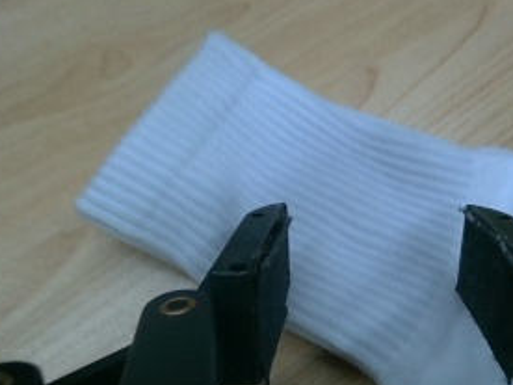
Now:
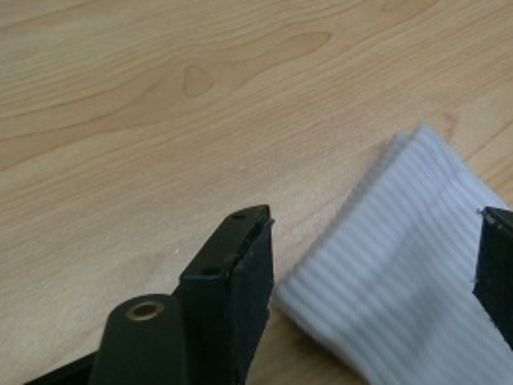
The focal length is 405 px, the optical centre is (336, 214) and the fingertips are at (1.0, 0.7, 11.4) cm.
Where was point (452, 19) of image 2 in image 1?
out of view
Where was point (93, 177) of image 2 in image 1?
[11, 163]
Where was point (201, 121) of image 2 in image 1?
[120, 100]
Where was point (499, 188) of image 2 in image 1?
[424, 132]
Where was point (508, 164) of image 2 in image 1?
[432, 109]
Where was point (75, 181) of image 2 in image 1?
out of view
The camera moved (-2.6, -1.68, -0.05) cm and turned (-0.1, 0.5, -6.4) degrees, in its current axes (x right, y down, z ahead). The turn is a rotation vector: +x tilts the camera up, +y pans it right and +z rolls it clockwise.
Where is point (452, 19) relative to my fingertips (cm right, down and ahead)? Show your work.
Same point in image 1: out of view, so can't triangulate
Estimated depth ≈ 18.1 cm
Right of the camera = (x − centre x) × depth / focal length = (452 − 336) × 18.1 / 405 = 5.2 cm
Down from the camera = (y − centre y) × depth / focal length = (19 − 214) × 18.1 / 405 = -8.7 cm
Offset = (right, down, depth) − fingertips = (5.2, -8.7, 18.1) − (1.0, 0.7, 11.4) = (4.2, -9.4, 6.7) cm
Would closing now pinch that exact spot? no
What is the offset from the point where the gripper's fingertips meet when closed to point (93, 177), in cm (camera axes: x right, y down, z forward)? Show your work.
Same point in image 1: (11, 163)
Lens distortion: small
Without the rotation = (11, 163) rotated by (0.1, -0.5, 6.4) degrees = (13, 126)
Shift in x = 13 − 93 = -80 px
Pixels from centre = 13 − 336 = -323 px
Depth = (focal length × move right − pixels from centre × move ahead) / shift = (405 × (-2.6) − (-323) × (-0.05)) / (-80) = (-1053 − 16.15) / (-80) = -1069.15 / (-80) = 13.4 cm
Right of the camera = (x − centre x) × depth / focal length = (93 − 336) × 13.4 / 405 = -8.0 cm
Down from the camera = (y − centre y) × depth / focal length = (177 − 214) × 13.4 / 405 = -1.2 cm
Offset = (right, down, depth) − fingertips = (-8.0, -1.2, 13.4) − (1.0, 0.7, 11.4) = (-9.0, -1.9, 2.0) cm
Would closing now pinch that exact spot? no
